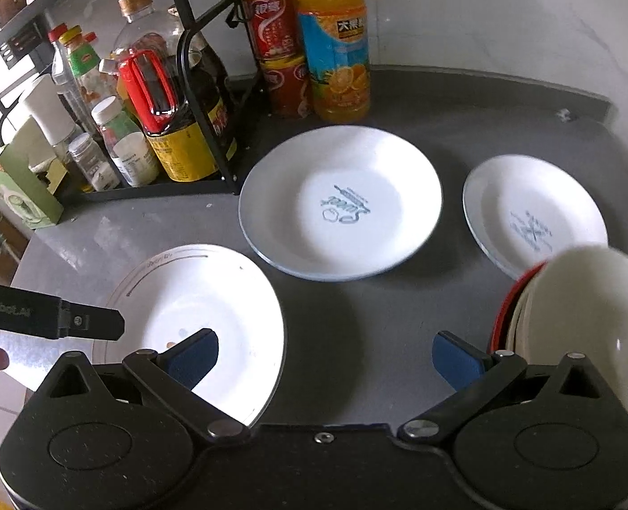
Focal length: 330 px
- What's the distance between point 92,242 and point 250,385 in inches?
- Estimated: 12.8 inches.
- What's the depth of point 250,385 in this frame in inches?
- Its depth is about 10.2 inches.
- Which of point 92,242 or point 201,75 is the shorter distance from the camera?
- Point 201,75 sits closer.
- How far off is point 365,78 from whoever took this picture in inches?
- The camera is 15.1 inches from point 365,78.
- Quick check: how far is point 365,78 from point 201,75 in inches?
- Somewhere around 8.1 inches.
